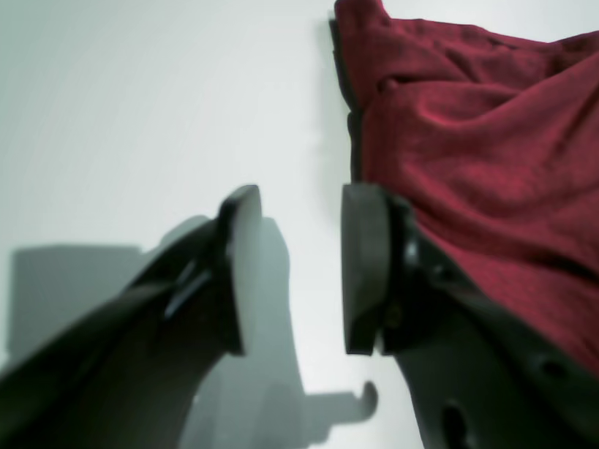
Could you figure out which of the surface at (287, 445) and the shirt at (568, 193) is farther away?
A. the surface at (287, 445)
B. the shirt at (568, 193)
B
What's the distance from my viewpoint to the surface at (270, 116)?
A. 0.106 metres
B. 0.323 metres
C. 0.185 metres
C
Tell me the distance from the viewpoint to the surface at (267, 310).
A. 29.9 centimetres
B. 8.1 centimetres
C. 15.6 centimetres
C
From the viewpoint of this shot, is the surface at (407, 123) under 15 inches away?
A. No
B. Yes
B
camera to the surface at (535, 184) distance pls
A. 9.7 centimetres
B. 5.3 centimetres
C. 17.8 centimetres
C
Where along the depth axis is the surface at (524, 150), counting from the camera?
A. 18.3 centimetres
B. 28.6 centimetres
A
